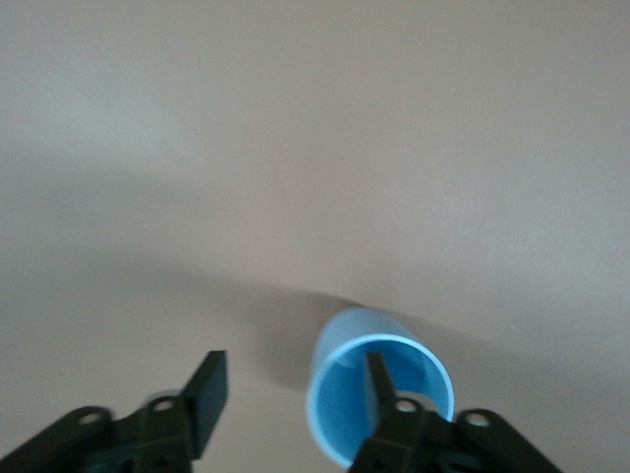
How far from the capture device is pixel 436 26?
0.27 m

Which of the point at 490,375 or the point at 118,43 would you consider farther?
the point at 490,375

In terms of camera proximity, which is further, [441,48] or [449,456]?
[441,48]

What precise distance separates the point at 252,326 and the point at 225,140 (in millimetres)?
139

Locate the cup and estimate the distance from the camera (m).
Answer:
(344, 414), 0.226 m

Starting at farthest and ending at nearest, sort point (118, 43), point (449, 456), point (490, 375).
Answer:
1. point (490, 375)
2. point (118, 43)
3. point (449, 456)

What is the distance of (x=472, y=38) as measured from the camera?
272mm

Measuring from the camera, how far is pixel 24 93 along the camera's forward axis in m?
0.27

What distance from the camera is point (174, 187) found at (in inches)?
10.98

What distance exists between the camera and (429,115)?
0.28 meters

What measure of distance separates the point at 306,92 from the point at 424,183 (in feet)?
0.36

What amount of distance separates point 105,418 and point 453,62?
290mm

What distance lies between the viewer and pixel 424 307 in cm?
28.8

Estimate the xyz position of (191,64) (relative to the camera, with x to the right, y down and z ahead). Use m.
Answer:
(-0.091, -0.126, 0.271)

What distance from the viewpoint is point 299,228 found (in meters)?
0.28

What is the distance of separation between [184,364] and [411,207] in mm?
209

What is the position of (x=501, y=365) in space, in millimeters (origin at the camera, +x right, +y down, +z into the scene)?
(141, 96, 292)

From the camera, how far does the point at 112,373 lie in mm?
291
